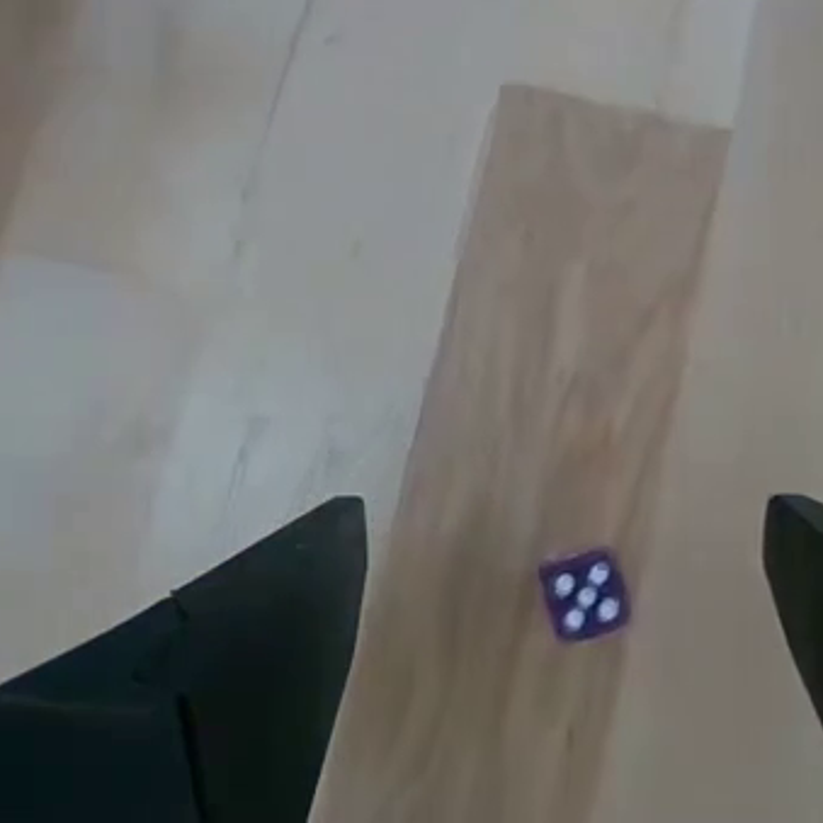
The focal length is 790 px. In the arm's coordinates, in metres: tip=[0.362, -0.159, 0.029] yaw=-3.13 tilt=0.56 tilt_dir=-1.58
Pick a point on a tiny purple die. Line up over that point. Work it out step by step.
Tiny purple die: at (579, 598)
Going straight down, the gripper lands at: (559, 537)
Error right in the picture ~ 0.003 m
Error up in the picture ~ -0.010 m
Picture right, in the arm's axes = (cos(yaw), sin(yaw)) = (cos(-3.13), sin(-3.13)) = (-1.000, -0.012)
Picture up, in the arm's axes = (-sin(yaw), cos(yaw)) = (0.012, -1.000)
Move = error right * picture right + error up * picture up = 0.003 * (-1.000, -0.012) + (-0.010) * (0.012, -1.000) = (-0.003, 0.010) m
New position = tip + move = (0.362, -0.159) + (-0.003, 0.010) = (0.359, -0.149) m
Distance to move = sqrt((-0.003)**2 + 0.010**2) = 0.010 m
Lined up to begin with (within 0.02 m)? 0.010 < 0.02, so yes
